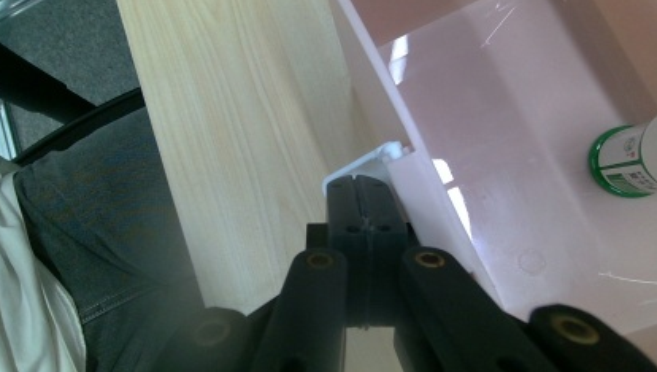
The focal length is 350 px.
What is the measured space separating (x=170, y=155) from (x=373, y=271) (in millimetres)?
198

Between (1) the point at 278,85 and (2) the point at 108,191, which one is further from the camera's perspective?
(2) the point at 108,191

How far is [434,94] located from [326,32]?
0.081 m

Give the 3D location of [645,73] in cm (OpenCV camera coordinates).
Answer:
(17.3, -6.1, 18.9)

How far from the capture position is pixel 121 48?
0.956 meters

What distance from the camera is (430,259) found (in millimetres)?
76

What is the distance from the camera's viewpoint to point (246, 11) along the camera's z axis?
0.234m

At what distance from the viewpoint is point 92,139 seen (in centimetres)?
32.8

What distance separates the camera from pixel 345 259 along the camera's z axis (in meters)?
0.074

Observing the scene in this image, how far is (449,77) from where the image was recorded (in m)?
0.206

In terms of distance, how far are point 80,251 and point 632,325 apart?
405mm

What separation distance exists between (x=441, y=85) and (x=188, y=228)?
7.30 inches

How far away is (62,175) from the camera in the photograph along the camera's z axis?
31.2 centimetres

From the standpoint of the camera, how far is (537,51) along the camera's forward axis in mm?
200

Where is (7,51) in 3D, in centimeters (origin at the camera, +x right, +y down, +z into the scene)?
(-31.6, -13.2, 33.4)

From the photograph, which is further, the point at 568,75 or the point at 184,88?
the point at 184,88

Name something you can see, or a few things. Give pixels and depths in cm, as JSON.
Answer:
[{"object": "green cap", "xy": [594, 161], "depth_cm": 18.6}]

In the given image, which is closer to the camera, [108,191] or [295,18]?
[295,18]
